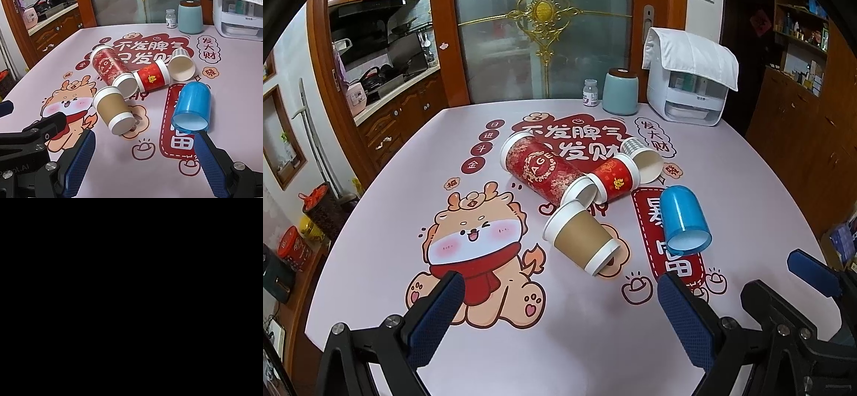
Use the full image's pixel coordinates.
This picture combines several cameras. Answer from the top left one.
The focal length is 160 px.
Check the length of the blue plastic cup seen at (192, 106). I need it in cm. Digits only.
10.9

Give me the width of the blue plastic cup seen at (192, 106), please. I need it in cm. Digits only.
6.8

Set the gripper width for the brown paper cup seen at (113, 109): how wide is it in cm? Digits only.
6.0

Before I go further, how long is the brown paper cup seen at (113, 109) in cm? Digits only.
10.3

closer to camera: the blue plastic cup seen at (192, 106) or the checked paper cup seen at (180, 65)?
blue plastic cup

